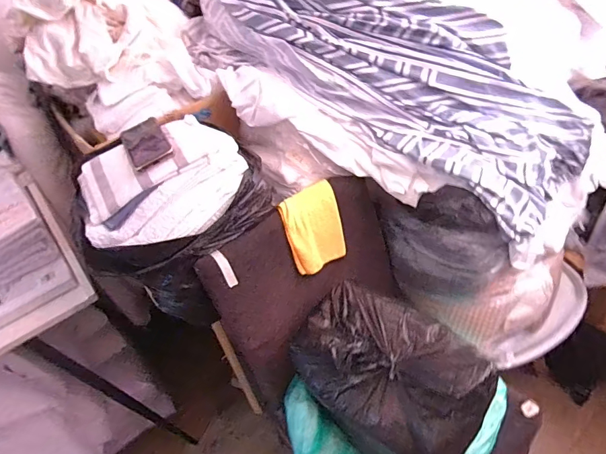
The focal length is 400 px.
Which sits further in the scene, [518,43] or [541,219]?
[518,43]

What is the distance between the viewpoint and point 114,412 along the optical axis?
1156 mm

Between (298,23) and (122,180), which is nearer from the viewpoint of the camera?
(122,180)

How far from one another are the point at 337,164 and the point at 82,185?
502mm

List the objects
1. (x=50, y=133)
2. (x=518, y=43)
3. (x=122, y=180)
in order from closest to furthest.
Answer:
(x=122, y=180) → (x=50, y=133) → (x=518, y=43)

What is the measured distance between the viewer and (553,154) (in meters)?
0.805

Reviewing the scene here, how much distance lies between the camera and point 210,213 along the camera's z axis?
29.06 inches

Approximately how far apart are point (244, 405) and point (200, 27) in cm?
116.1

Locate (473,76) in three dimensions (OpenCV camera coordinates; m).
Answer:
(0.350, -0.308, 0.800)

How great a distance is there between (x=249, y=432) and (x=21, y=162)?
1020mm

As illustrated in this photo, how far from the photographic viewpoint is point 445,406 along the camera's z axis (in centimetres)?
63.5

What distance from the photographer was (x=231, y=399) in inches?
53.80

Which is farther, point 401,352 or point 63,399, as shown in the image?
point 63,399

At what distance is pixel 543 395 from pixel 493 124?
0.914 m

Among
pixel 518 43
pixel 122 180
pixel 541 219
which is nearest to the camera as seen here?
pixel 122 180

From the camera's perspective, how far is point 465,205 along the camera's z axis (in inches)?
31.09

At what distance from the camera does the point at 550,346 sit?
3.224 ft

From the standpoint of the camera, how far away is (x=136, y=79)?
852mm

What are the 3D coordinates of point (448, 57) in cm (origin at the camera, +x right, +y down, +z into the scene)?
(29.4, -34.1, 78.7)

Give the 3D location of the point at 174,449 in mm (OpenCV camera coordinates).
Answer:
(-420, 731, 1310)

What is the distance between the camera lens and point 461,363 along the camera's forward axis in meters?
0.657

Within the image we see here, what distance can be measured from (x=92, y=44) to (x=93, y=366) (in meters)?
0.872

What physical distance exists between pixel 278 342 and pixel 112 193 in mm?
452
